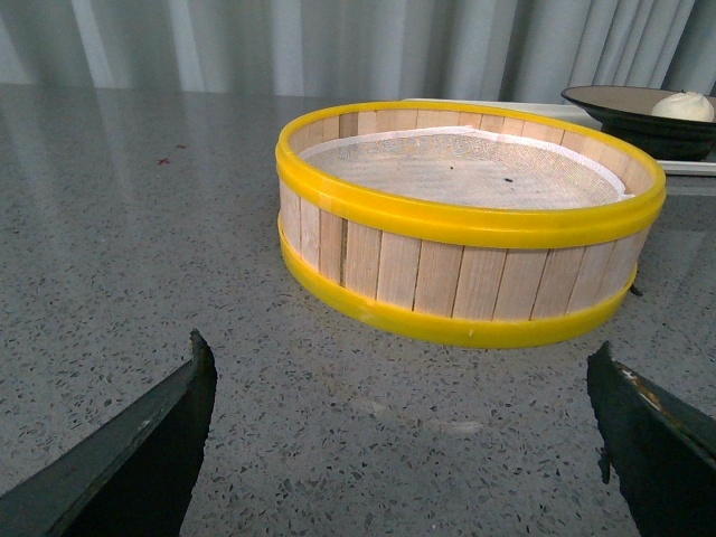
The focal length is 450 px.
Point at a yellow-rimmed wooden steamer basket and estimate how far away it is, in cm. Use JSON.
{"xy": [423, 269], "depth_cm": 18.9}
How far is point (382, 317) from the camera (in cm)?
20.9
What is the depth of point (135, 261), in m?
0.256
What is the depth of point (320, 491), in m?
0.143
